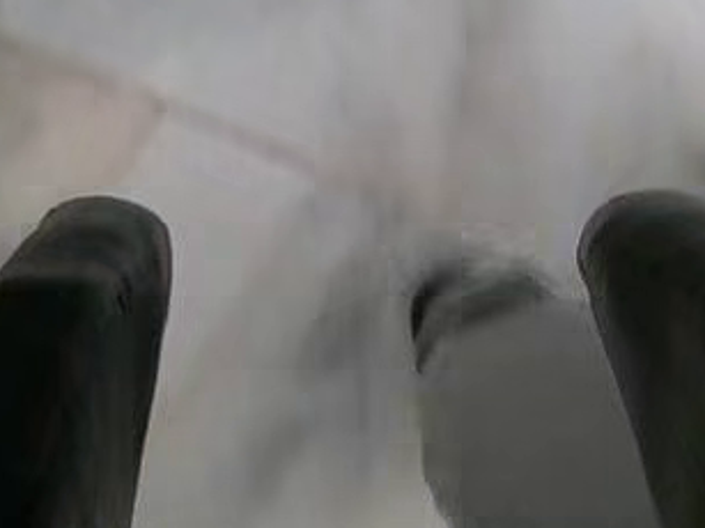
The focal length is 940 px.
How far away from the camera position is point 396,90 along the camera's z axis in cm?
60.7

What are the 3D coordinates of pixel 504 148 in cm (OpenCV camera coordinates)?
(9.9, -7.6, 61.2)

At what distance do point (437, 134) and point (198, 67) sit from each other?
0.533 feet

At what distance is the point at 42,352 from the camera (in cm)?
6.7

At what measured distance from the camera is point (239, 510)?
2.139 feet

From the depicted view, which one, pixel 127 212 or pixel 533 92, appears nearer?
pixel 127 212

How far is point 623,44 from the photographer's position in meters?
0.60

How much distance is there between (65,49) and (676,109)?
1.317ft

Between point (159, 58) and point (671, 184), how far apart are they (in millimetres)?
346

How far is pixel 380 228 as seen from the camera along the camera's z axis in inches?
24.44

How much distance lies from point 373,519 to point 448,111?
0.28 m

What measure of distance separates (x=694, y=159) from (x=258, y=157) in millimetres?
285

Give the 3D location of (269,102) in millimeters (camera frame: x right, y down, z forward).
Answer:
(-54, -106, 609)

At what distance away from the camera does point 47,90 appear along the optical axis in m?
0.61

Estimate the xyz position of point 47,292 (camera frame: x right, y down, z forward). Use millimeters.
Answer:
(-24, 2, 74)

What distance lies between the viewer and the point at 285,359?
635 millimetres

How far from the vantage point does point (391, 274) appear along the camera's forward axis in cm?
62.5

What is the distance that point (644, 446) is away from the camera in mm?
93

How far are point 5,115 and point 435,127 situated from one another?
0.28 metres
